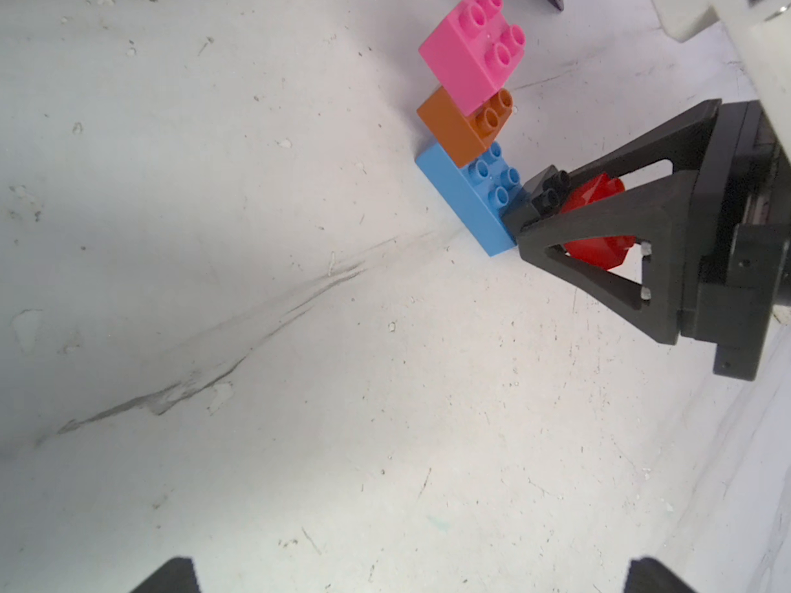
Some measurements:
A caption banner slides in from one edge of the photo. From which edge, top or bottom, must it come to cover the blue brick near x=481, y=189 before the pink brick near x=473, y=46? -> Bottom
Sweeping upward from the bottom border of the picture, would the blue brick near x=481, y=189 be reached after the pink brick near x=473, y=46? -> No
